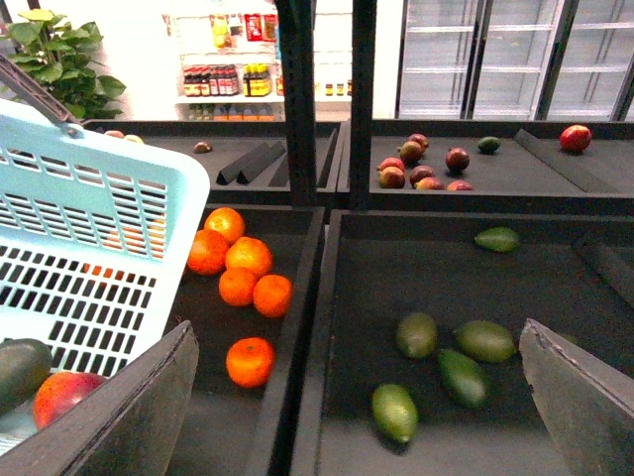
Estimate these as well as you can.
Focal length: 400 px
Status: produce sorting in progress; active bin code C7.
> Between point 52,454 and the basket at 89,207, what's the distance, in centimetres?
42.3 centimeters
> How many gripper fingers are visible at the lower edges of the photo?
Two gripper fingers
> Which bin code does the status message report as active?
The active bin code is C7.
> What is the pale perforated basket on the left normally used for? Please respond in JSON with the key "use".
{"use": "holding and carrying items such as groceries"}
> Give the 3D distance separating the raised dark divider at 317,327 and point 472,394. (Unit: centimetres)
23.6 centimeters
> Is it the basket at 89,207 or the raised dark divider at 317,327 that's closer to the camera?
the basket
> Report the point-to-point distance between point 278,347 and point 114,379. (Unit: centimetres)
48.0 centimeters
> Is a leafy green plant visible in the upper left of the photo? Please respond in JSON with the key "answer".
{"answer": "yes"}
